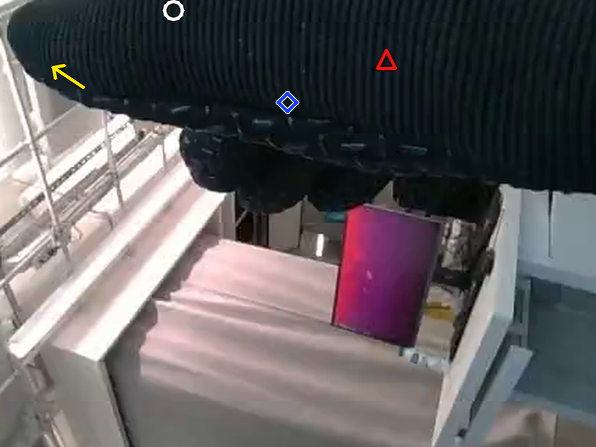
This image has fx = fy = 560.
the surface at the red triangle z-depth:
0.067 meters
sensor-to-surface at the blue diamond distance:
0.074 meters
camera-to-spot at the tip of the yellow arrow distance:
0.085 meters
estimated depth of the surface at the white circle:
0.076 meters
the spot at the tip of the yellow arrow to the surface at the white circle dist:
0.023 meters
